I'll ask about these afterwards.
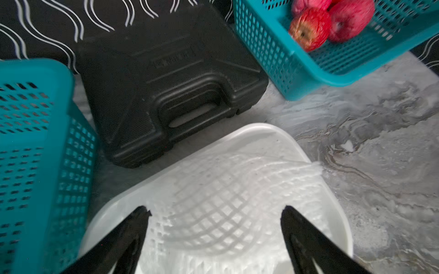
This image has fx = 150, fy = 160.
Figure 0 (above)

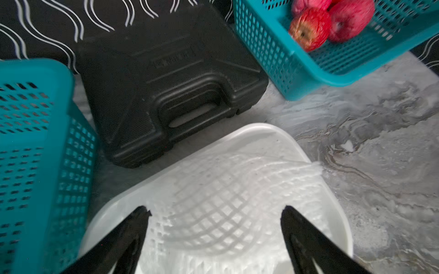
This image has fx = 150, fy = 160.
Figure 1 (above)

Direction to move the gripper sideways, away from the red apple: left.
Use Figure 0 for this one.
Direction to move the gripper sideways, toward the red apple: right.
